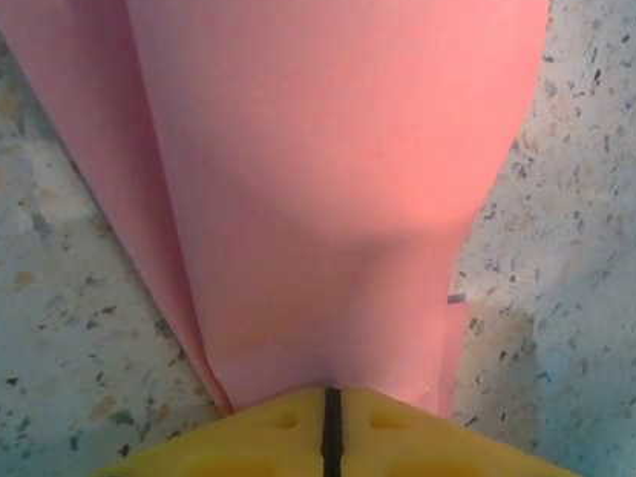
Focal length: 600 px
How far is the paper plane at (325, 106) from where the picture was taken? 7.3 cm.
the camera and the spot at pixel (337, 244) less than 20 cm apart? Yes.
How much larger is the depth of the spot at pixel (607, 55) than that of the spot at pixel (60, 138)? 4.5 cm.
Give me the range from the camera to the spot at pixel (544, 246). 11.6 cm.
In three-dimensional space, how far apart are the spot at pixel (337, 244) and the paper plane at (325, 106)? 1.9 cm.
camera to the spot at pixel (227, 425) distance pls 7.7 cm.
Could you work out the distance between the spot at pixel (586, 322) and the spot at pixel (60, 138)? 11.2 cm.
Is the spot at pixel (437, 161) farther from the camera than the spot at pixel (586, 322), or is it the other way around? The spot at pixel (586, 322).
